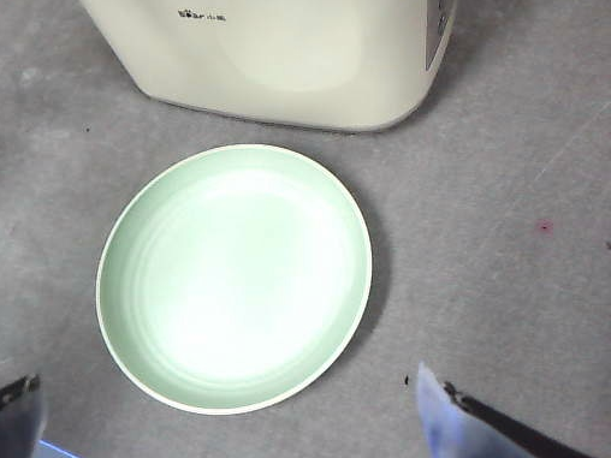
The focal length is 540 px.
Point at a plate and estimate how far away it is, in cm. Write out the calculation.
Pixel: (232, 274)
Opposite edges: (96, 279), (371, 279)
Size in pixels = 371 − 96 = 275 px
Real size ≈ 19.7 cm
Depth = focal length × real size / size in pixels = 540 × 19.7 / 275 = 38.7 cm
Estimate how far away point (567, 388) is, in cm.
31.6
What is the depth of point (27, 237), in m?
0.465
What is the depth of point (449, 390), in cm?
12.2
